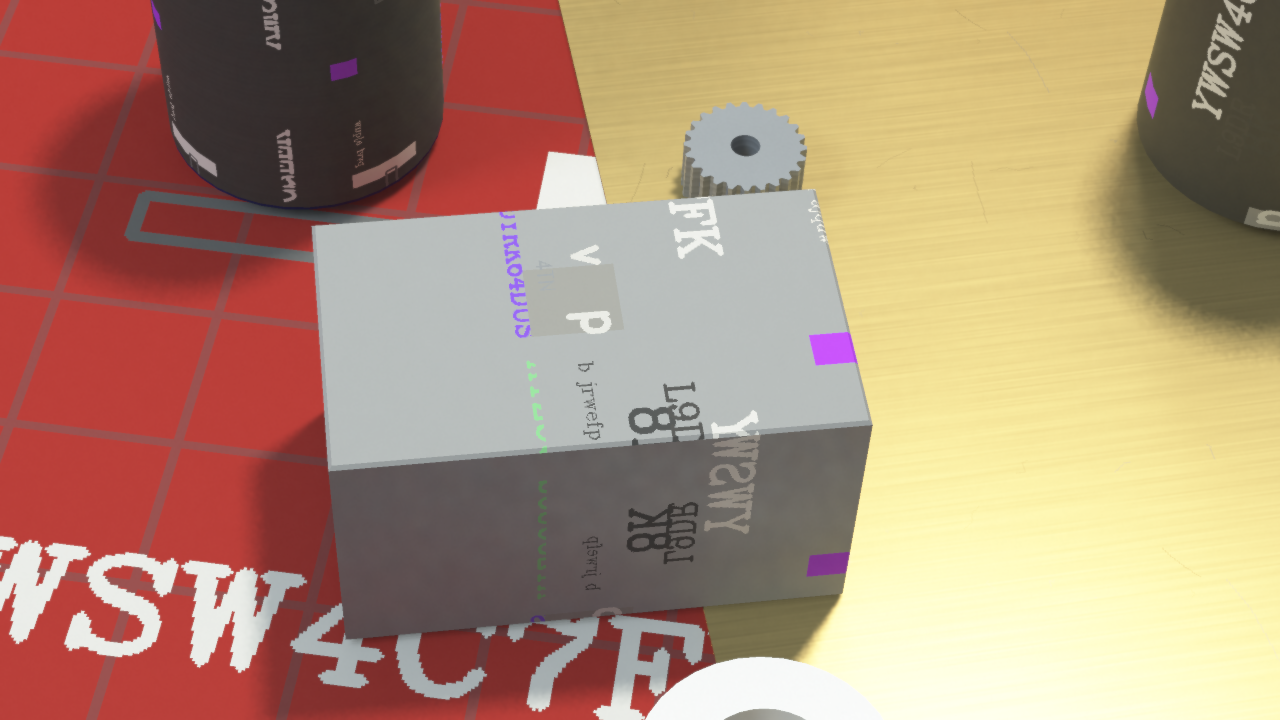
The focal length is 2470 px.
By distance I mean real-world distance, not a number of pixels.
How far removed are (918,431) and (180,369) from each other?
7.28 inches

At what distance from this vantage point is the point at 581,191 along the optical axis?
0.661 m

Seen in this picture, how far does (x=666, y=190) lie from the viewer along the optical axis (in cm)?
66.1

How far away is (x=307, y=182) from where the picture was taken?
25.19 inches

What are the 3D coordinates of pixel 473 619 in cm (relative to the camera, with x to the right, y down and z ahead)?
(-3.8, 6.0, 56.7)

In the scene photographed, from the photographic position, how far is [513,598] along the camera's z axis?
563 millimetres

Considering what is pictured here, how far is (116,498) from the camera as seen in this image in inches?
23.29

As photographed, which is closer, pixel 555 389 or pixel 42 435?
pixel 555 389

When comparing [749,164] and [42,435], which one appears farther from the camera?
[749,164]

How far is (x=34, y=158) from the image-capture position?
66.1 cm

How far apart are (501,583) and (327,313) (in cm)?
7.3

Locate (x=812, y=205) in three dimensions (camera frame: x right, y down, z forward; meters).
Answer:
(0.040, -0.036, 0.569)

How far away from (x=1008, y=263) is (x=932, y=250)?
0.020m

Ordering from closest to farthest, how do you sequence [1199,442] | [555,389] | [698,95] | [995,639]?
1. [555,389]
2. [995,639]
3. [1199,442]
4. [698,95]

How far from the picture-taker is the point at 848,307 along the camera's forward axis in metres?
0.637

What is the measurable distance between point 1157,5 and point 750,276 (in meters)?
0.220

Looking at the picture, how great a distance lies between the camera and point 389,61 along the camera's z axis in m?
0.621
